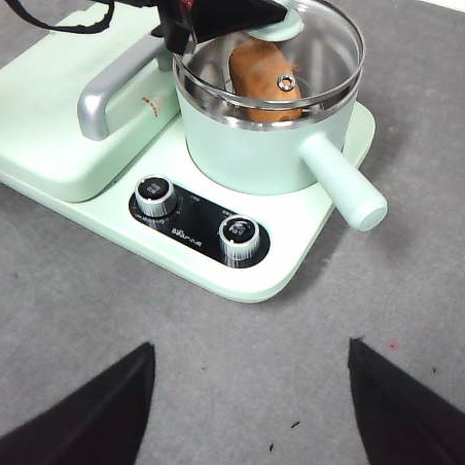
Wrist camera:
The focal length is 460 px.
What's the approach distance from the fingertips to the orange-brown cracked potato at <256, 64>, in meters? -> Approximately 0.304 meters
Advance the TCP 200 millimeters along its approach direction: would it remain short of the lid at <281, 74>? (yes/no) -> Yes
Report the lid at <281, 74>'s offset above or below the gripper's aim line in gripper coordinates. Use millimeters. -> 65 millimeters up
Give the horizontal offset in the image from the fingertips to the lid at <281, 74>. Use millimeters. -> 25 millimeters right
